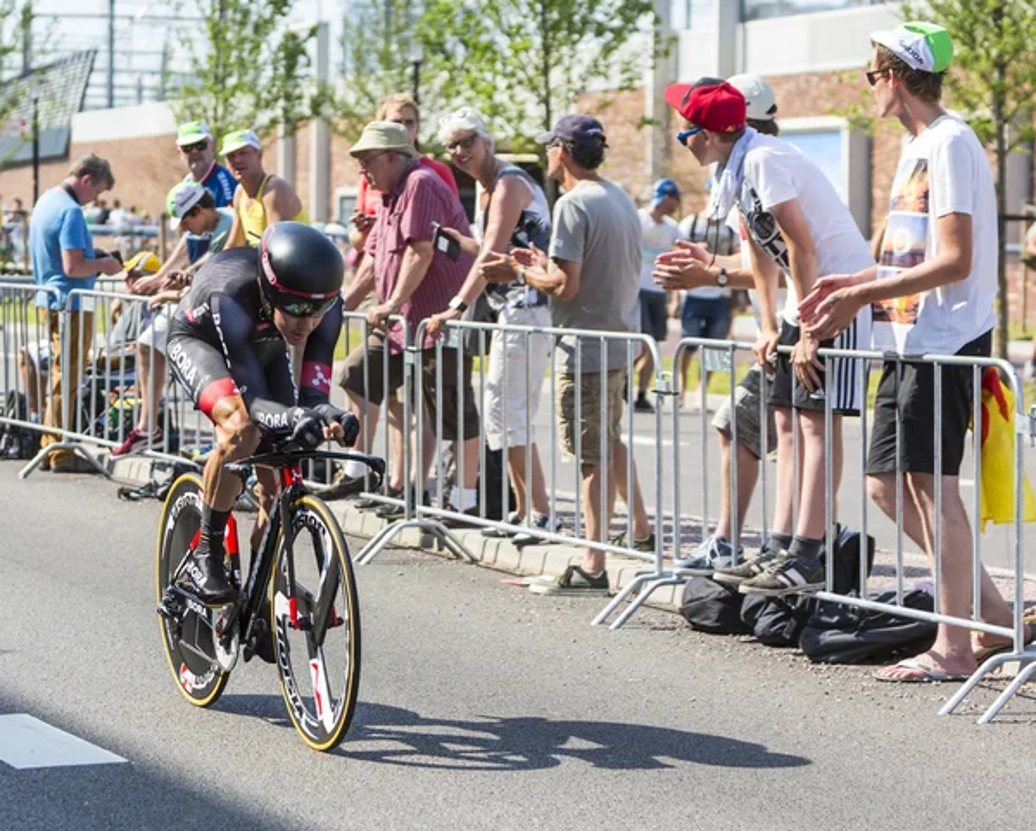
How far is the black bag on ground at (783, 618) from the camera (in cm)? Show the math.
Edges: (740, 612), (814, 612)
Actual size ≈ 28.4 cm
Size in pixels = 814 - 740 = 74 px
Focal length ≈ 2020 px
Depth = focal length · actual size / size in pixels = 2020 · 28.4 / 74 = 775.2 cm
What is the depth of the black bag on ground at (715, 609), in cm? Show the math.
Edges: (679, 608), (741, 608)
Actual size ≈ 24.9 cm
Size in pixels = 741 - 679 = 62 px
Depth = focal length · actual size / size in pixels = 2020 · 24.9 / 62 = 811.3 cm
